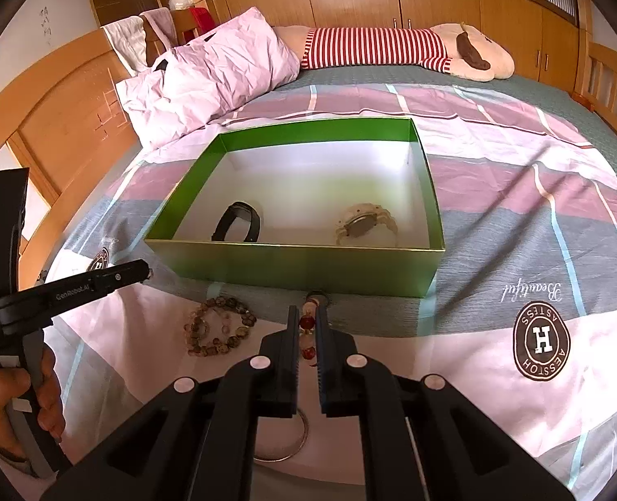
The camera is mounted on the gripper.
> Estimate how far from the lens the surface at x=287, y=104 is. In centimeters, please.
About 54.5cm from the camera.
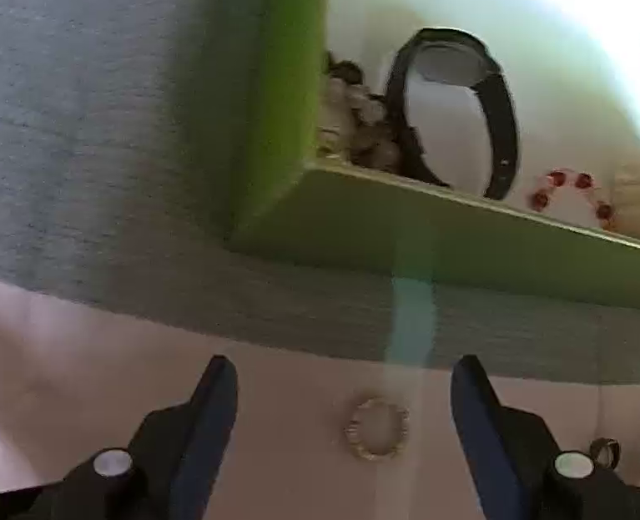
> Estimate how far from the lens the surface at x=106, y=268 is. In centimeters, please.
About 14.1cm from the camera.
